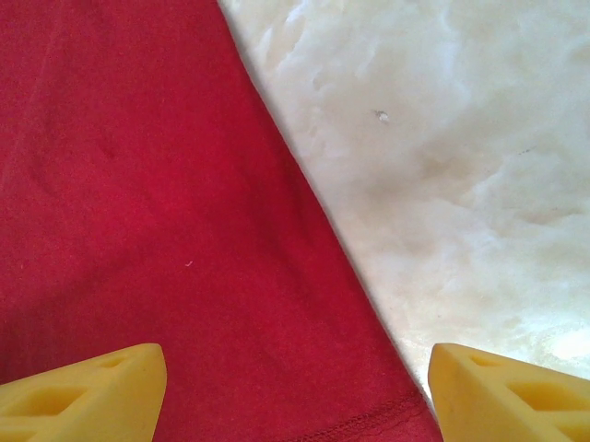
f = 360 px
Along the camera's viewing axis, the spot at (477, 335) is 155 mm out.
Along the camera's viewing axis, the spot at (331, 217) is 176 mm out.
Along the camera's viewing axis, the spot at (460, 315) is 157 mm out.
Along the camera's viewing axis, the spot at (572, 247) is 143 mm out.
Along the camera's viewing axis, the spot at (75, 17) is 225 mm out.
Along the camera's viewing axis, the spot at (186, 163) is 203 mm out.
